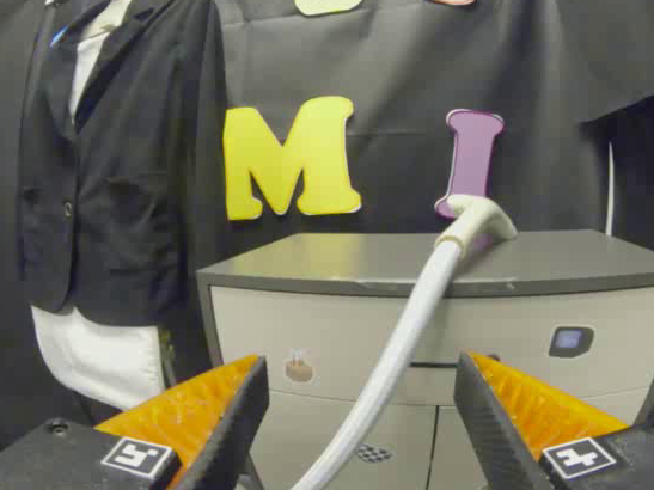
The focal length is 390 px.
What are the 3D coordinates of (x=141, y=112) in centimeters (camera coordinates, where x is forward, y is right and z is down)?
(49.9, -28.6, -21.7)

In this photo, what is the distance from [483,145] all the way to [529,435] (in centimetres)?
88.8

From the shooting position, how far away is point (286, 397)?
417 mm

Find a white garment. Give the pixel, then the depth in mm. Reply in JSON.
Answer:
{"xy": [101, 362], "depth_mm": 501}

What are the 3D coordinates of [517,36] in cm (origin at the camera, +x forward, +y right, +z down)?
(73.7, 46.4, -59.2)

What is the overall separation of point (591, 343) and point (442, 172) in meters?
0.65

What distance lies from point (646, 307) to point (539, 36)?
2.748ft

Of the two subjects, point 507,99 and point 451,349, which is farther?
point 507,99

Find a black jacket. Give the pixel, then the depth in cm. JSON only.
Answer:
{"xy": [127, 155], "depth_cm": 50.0}

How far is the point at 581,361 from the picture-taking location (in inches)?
12.24

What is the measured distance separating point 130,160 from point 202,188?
0.12 m

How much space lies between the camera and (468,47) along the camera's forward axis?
78.6 cm

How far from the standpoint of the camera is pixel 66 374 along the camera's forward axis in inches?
21.06

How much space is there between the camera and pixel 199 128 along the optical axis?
52.1 cm

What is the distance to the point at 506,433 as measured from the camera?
0.09m

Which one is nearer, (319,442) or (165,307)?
(319,442)

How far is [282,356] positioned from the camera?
40.5 centimetres

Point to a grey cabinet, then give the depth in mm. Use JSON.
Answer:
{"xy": [548, 261], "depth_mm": 380}

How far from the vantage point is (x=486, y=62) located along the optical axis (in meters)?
0.78
